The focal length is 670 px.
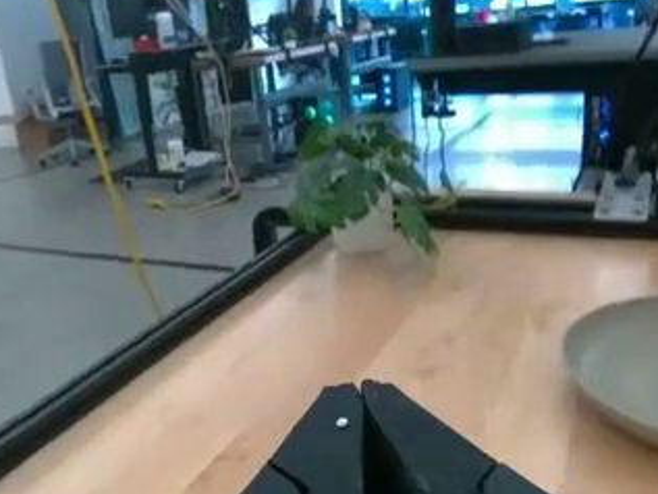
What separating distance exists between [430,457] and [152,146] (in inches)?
172.08

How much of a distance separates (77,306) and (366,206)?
2.265m

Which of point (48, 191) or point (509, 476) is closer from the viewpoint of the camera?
point (509, 476)

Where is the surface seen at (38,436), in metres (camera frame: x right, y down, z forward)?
(-0.186, 0.121, 0.411)

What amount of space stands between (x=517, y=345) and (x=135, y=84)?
13.338 feet

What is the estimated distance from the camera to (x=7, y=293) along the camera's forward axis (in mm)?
2829

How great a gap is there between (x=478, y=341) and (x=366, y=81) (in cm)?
406.6

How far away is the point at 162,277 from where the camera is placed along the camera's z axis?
285.4 cm

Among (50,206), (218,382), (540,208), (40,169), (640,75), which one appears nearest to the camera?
(218,382)

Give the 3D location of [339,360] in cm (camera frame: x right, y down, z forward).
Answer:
(0.7, 8.4, 49.6)

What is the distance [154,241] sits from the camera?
10.847 ft

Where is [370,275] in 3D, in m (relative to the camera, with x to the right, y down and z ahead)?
(0.039, 0.028, 0.654)

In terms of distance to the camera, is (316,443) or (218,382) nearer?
(316,443)

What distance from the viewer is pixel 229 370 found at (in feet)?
1.612

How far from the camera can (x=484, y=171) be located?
313.2cm

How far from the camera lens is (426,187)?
2.248 ft

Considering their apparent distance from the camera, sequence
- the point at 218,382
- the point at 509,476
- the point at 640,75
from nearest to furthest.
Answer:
the point at 509,476, the point at 218,382, the point at 640,75

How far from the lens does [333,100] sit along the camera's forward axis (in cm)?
440.8

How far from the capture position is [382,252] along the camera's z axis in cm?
69.7

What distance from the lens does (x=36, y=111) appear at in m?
5.070

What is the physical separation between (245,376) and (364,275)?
0.208 meters

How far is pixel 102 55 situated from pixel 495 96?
12.555 feet

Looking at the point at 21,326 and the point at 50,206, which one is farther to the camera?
the point at 50,206
